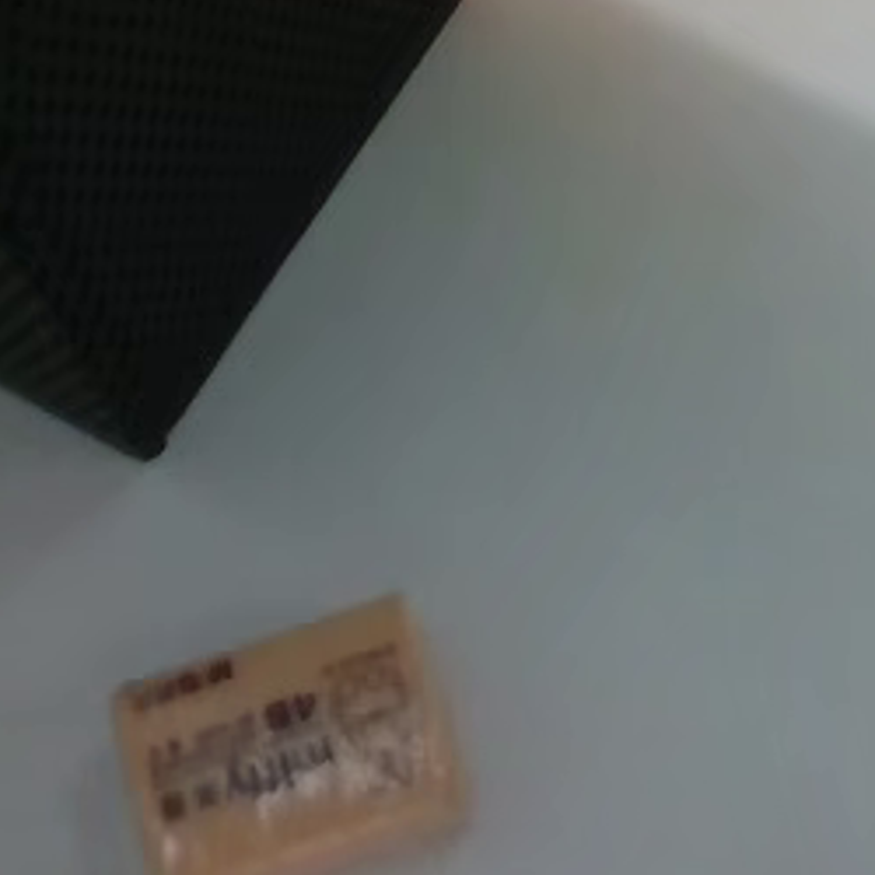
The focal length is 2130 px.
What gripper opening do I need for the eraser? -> I'd put it at 3.2cm.
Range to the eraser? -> The eraser sits about 21.3cm away.
